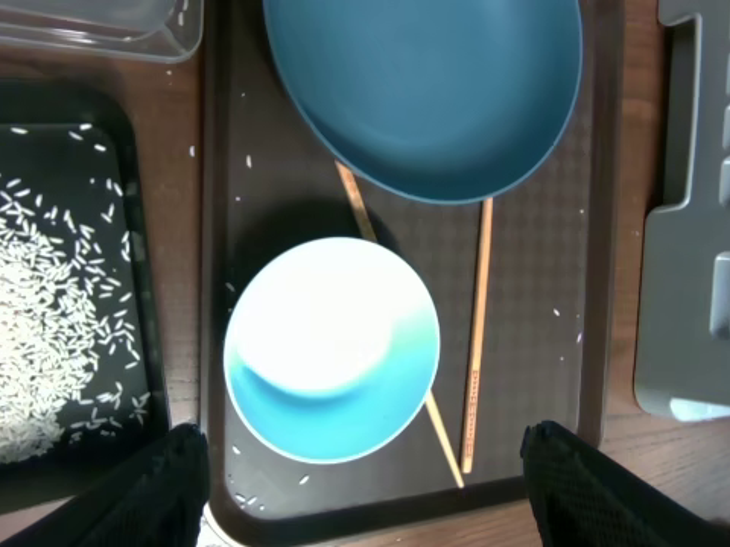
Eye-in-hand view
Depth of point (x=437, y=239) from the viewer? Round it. About 0.33 m from the camera.
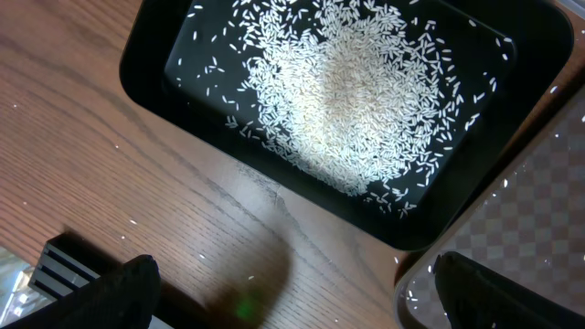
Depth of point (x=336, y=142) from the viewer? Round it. About 0.25 m from the camera.
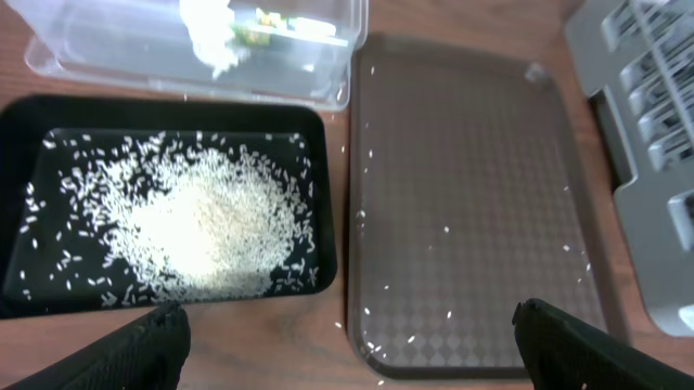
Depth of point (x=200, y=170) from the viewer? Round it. About 0.34 m from the camera.
